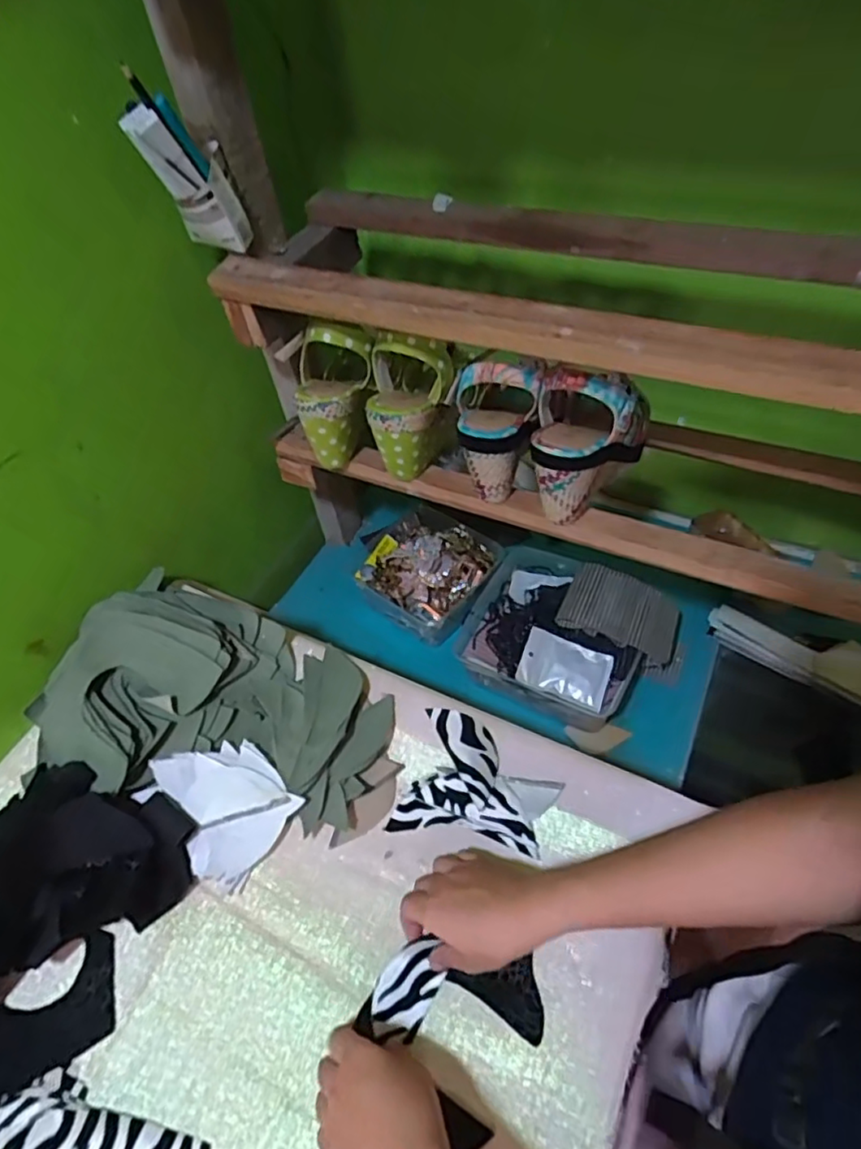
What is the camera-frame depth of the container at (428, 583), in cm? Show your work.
Edge pixels: (361, 540), (471, 607)
Actual span parallel to the image plane: about 17.3 cm
Span in the image = sqrt((471 - 361)^2 + (607 - 540)^2) = 129 px
Focal length: about 620 px
Depth = focal length * actual span / span in the image = 620 * 17.3 / 129 = 83.1 cm
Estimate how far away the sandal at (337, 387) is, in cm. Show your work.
Edge pixels: (340, 324), (325, 469)
Actual span parallel to the image plane: about 14.7 cm
Span in the image = sqrt((340 - 325)^2 + (469 - 324)^2) = 146 px
Depth = focal length * actual span / span in the image = 620 * 14.7 / 146 = 62.4 cm
